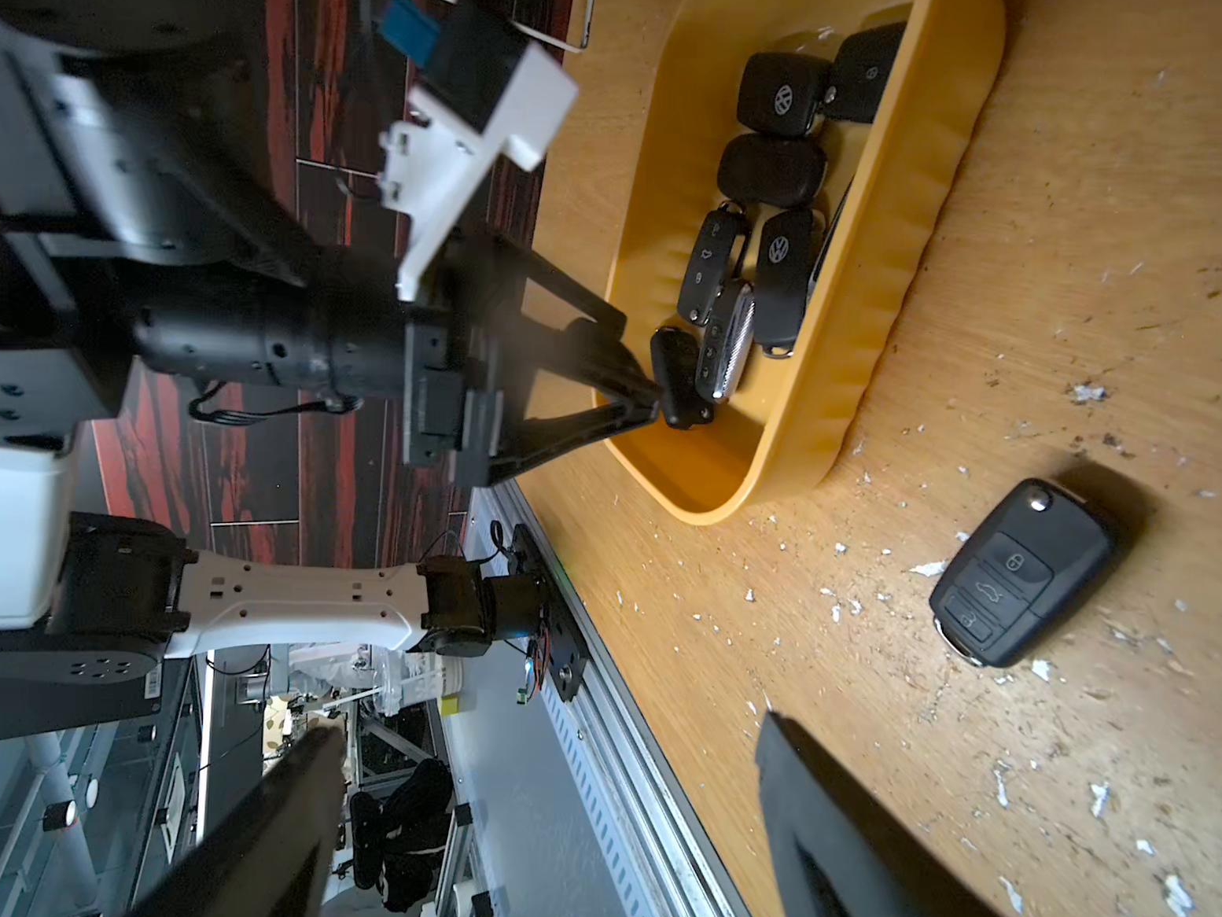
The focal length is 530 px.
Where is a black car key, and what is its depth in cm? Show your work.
Location: (1028, 567)
Endpoints: (955, 650), (1085, 502)
Size in the image = √((1085 - 955)² + (650 - 502)²) = 197 px
Physical size ≈ 6.5 cm
Depth = focal length × physical size / size in the image = 530 × 6.5 / 197 = 17.5 cm
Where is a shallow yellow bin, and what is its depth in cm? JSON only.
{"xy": [767, 449], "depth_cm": 21.5}
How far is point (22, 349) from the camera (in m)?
0.17
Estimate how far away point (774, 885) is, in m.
0.29
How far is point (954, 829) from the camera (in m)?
0.21
